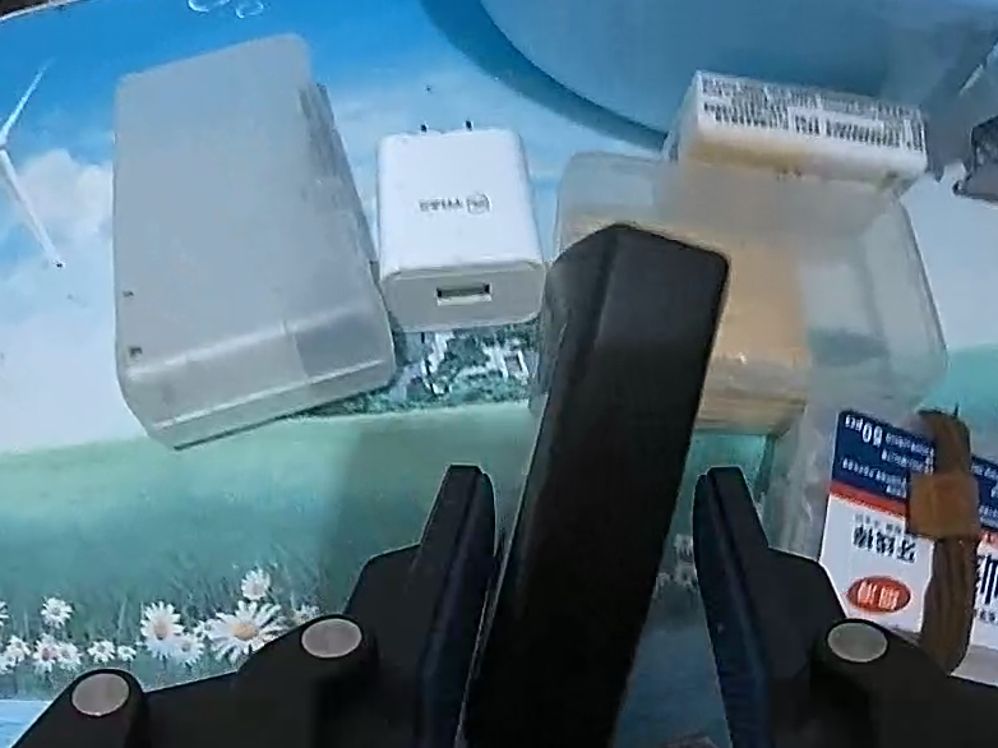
Q: Suppose you list the objects from nearest to farthest relative to the camera. Is the black power adapter listed later than the white charger?
A: no
Q: Moving straight at a fixed speed, which of the black power adapter or the white charger would take the camera fewer seconds to touch?
A: the black power adapter
Q: After a quarter turn clockwise of the image, which of the white charger or the black power adapter lies closer to the right edge?
A: the white charger
Q: Moving your eyes upward from the bottom of the picture, which do you hit first: the black power adapter or the white charger?
A: the black power adapter
